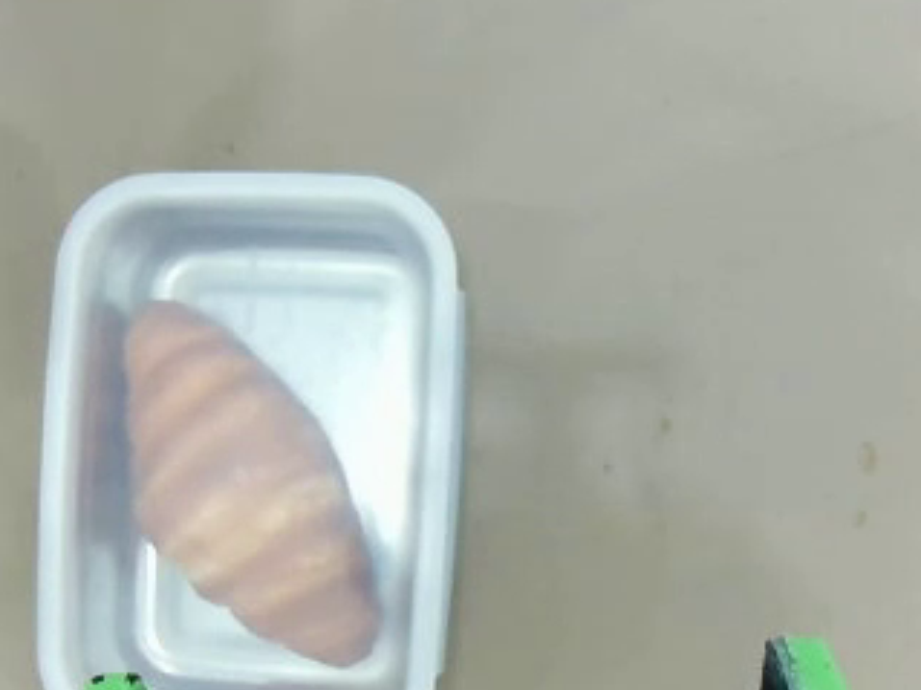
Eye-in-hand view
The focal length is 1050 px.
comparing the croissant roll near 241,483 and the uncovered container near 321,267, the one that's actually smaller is the croissant roll.
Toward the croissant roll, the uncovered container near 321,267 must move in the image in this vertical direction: down.
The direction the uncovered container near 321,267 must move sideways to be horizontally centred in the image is right.
